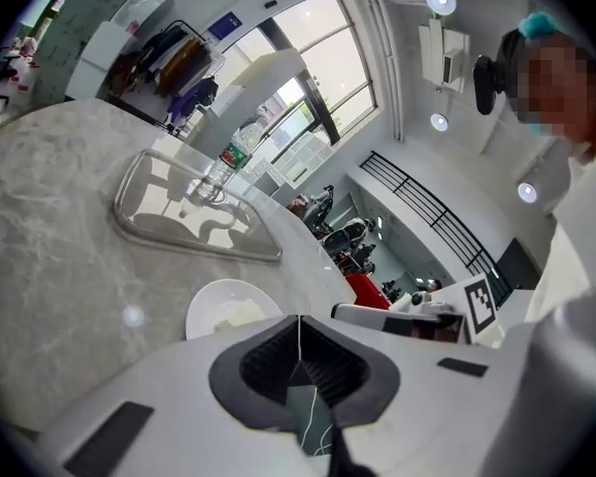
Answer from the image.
distance the surface at (381, 178) and the plate at (230, 305)
[feet] A rough figure will do. Answer in JSON.
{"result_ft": 18}
Give the 3D distance separating the surface at (399, 151) and the surface at (172, 170). [feet] A rough figure will do. Answer in JSON.
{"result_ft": 20}
Given the surface at (381, 178) and the plate at (230, 305), return the one farther from the camera. Answer in JSON.
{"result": "surface at (381, 178)"}
At what distance from the camera does the surface at (399, 151) appear, in feet? A rough figure will do. Answer in JSON.
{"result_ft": 14}
How far is the surface at (318, 152) from the surface at (415, 239), in feet? A rough figure will do. Answer in JSON.
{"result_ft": 12}
